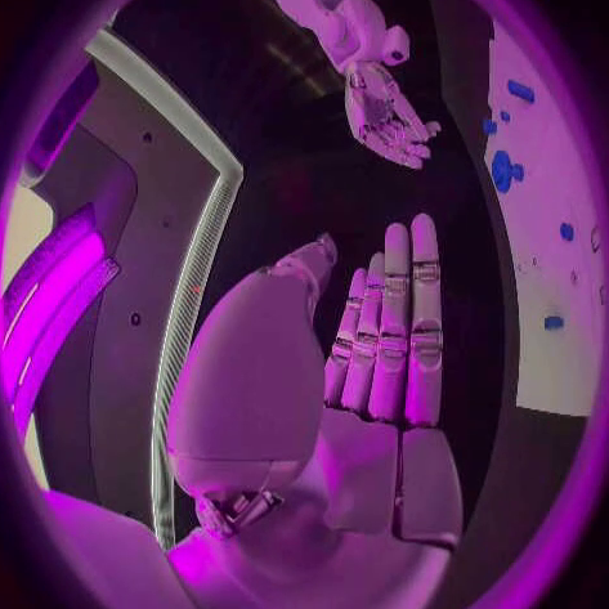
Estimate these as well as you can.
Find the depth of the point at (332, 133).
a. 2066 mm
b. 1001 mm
b.
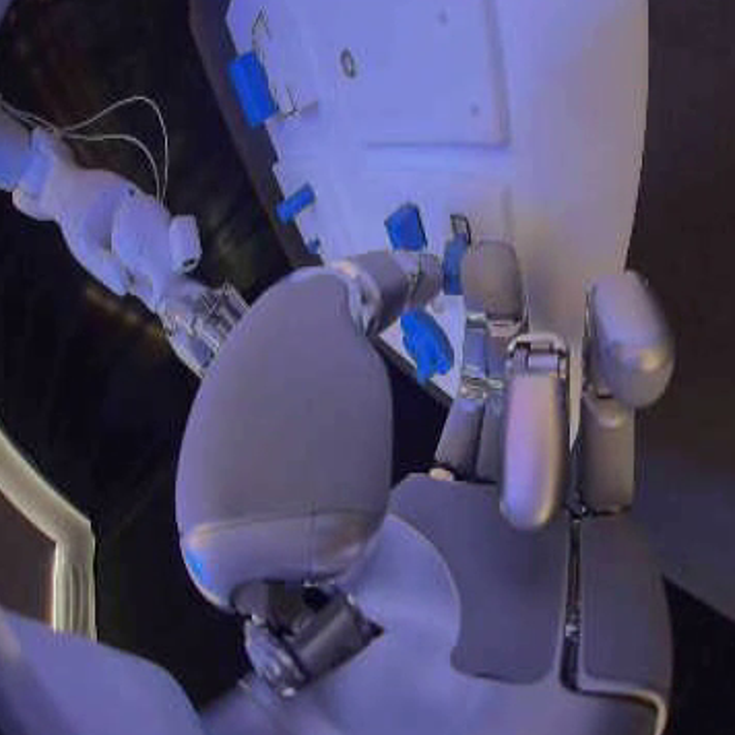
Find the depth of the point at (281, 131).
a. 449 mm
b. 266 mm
b.
